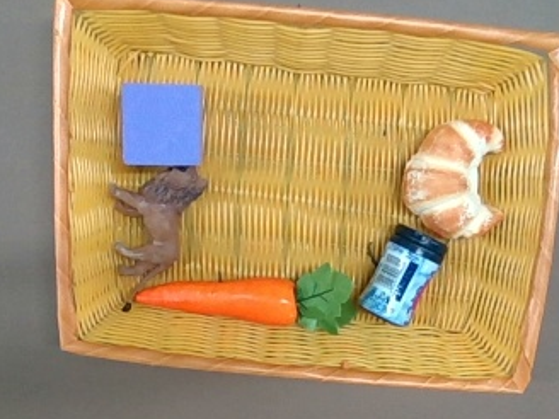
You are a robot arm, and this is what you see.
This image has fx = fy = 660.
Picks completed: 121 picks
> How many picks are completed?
121 picks are completed.
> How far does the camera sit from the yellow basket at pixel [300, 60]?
It's roughly 22.1 inches from the lens.
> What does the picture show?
A yellow woven basket holds a blue-purple block, a toy lion, a carrot, a croissant and a small blue container.
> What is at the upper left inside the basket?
It is a blue-purple square block.
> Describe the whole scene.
A yellow wicker basket with an orange-brown rim sits on a grey surface, seen from above. On its left are a blue-purple block and a brown toy lion, with an orange carrot with green leaves below them. On the right are a croissant and a small blue container with a dark lid.
